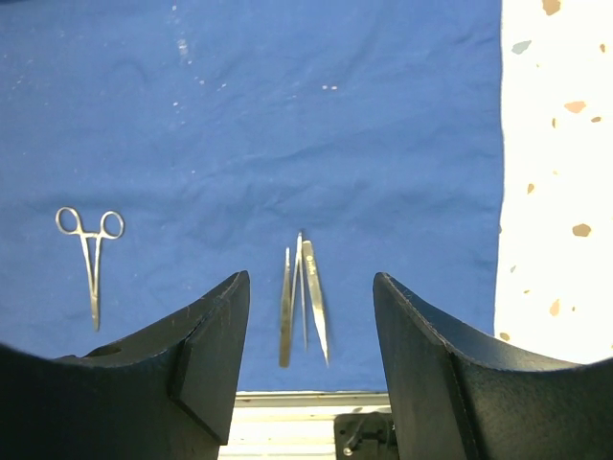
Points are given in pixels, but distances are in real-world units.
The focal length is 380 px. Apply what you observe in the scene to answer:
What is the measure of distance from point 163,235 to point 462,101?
31.4 cm

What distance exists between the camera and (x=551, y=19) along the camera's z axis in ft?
1.055

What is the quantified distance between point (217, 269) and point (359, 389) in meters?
0.197

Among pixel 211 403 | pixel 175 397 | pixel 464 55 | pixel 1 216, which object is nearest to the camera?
pixel 175 397

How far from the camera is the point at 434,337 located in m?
0.082

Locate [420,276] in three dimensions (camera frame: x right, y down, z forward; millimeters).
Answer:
(105, 40, 371)

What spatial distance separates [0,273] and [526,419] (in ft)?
1.702

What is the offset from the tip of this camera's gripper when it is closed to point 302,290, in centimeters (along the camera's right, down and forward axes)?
(-1.1, 3.8, 23.6)

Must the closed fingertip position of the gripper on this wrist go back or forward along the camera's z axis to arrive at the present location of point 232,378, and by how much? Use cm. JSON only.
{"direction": "back", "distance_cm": 3.2}

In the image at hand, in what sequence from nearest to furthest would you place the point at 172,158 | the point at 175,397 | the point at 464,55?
the point at 175,397 → the point at 464,55 → the point at 172,158

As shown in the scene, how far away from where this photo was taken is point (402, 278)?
37.4cm

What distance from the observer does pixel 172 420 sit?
7.0 centimetres

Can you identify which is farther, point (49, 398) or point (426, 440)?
point (426, 440)

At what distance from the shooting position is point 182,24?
0.343 meters

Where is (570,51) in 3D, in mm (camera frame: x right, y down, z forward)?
(224, -161, 325)

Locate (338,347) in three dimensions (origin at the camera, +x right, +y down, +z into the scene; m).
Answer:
(0.026, 0.117, 0.395)

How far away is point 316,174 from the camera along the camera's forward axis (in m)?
0.356

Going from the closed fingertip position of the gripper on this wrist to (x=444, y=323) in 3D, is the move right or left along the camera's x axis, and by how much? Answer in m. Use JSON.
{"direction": "right", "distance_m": 0.033}

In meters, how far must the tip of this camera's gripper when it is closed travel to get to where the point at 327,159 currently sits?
0.222

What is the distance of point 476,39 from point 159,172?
31.5 cm

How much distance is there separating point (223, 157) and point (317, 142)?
0.300 feet

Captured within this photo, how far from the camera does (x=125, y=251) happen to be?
0.391 metres

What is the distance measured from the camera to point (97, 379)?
0.046m

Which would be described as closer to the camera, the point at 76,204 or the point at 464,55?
the point at 464,55

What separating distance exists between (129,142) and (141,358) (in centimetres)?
35.7

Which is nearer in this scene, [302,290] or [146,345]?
[146,345]

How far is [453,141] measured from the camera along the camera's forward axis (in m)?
0.340
